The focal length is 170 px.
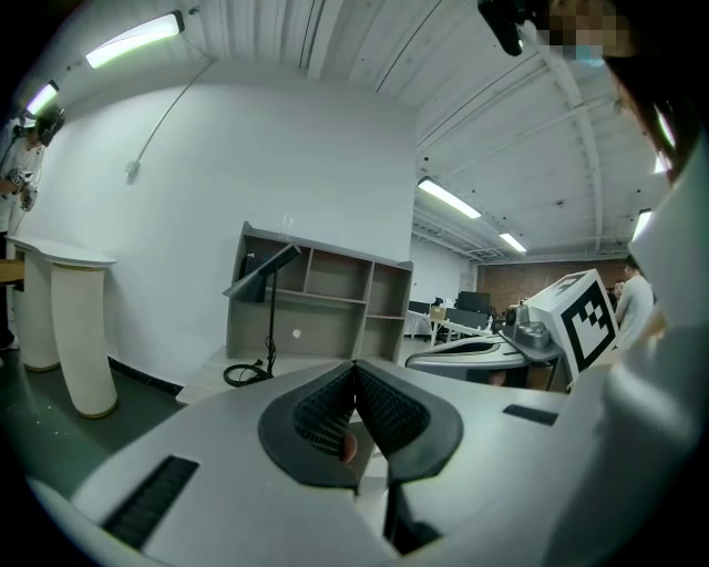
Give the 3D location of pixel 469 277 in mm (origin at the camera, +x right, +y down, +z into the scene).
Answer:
(3912, -156, 5039)

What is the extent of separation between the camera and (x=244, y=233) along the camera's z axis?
24.27 inches

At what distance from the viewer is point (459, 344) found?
17.2cm

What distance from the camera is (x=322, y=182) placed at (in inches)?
34.50

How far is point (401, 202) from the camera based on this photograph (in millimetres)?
1067

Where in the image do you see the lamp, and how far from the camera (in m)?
(253,286), 0.502 m

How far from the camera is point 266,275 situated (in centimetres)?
52.0

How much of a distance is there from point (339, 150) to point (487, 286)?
5.920m

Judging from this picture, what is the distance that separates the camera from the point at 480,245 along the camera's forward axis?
3.751 metres

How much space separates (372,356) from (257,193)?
3.765 ft

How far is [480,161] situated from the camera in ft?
5.062

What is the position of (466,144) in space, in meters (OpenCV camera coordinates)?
(1.295, -1.579, 1.376)

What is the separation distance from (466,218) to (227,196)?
12.823 feet

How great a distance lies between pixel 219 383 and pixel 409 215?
1.344 m

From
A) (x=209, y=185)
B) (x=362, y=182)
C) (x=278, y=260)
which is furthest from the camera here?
(x=362, y=182)

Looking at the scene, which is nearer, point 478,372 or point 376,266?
point 478,372

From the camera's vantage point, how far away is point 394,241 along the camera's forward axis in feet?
3.437

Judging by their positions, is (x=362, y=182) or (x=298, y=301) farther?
(x=362, y=182)
